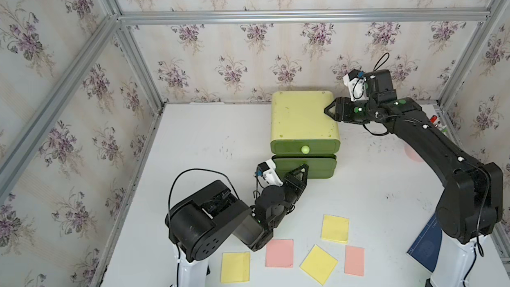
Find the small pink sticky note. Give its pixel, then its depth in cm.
(354, 259), 85.1 cm
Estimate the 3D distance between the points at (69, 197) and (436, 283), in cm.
92.0
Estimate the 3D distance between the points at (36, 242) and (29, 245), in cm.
1.5
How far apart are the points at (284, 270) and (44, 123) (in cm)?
68.0
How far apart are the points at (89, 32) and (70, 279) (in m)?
0.67
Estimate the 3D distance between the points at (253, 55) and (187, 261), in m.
0.77
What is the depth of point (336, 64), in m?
1.15
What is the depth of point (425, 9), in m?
0.98
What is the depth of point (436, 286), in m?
0.65
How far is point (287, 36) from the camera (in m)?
1.05
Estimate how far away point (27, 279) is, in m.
0.65
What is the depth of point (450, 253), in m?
0.58
